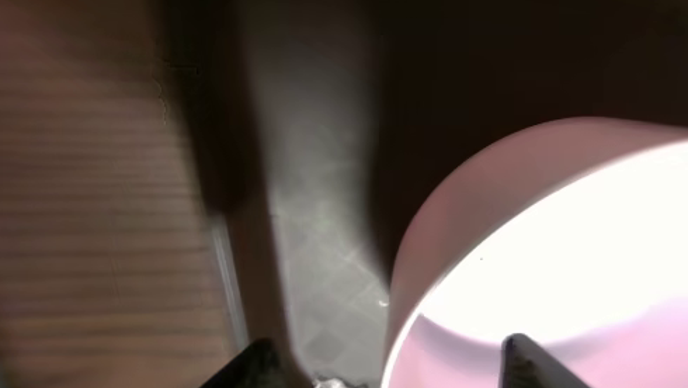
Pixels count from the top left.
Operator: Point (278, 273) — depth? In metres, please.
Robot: 0.142 m
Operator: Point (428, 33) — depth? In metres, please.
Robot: 0.112 m
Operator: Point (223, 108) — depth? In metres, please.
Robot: 0.118 m
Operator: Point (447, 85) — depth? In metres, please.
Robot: 0.118 m
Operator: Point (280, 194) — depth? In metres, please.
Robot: 0.129 m
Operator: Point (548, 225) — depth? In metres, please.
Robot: 0.130 m
